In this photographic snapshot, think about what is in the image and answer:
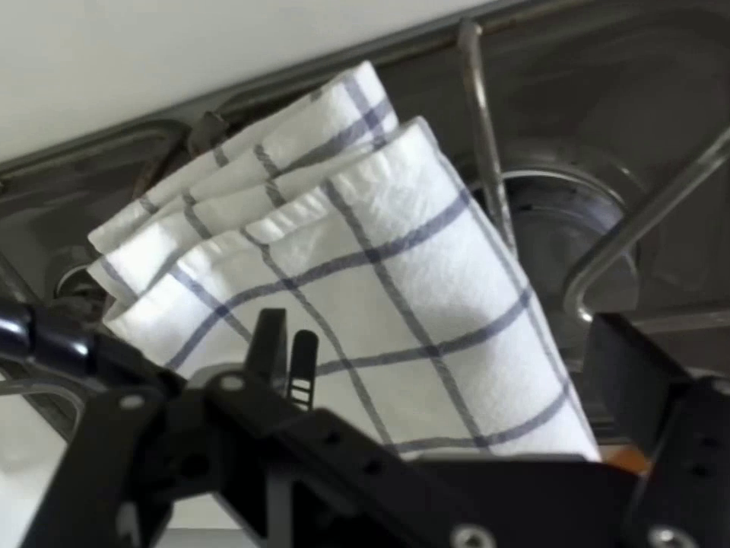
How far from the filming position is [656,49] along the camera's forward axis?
192 mm

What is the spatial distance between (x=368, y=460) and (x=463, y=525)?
19mm

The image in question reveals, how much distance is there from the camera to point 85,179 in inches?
9.95

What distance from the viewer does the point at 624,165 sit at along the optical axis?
0.219 metres

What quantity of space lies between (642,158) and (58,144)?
9.61 inches

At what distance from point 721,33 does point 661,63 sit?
0.017m

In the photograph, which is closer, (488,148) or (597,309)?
(488,148)

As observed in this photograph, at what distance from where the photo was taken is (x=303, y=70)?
8.09 inches

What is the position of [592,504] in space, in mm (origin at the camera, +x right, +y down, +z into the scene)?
(35, 36, 88)

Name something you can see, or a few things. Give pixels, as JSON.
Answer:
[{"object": "towel", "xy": [389, 289]}]

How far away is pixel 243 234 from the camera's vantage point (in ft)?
0.665

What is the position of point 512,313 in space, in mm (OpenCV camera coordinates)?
(51, 14, 197)

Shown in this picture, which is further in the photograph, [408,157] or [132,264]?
[132,264]

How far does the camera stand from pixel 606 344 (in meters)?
0.154

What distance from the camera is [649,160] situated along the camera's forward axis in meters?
0.216

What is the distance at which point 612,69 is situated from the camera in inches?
7.81

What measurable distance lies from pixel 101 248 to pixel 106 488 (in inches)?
6.25

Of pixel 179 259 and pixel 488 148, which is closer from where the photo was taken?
pixel 488 148
